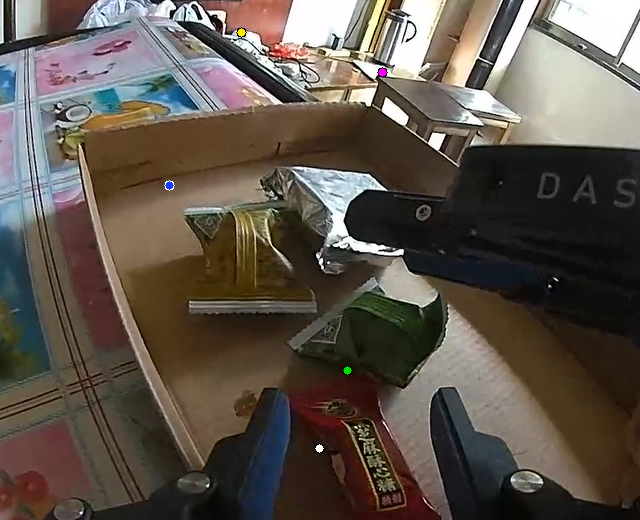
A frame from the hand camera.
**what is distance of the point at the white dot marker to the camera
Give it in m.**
approximately 0.148 m

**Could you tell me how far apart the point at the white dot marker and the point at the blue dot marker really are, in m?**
approximately 0.173 m

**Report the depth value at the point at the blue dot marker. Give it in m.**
approximately 0.243 m

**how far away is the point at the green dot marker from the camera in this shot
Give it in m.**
approximately 0.170 m

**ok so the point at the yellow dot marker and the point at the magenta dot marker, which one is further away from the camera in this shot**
the point at the magenta dot marker

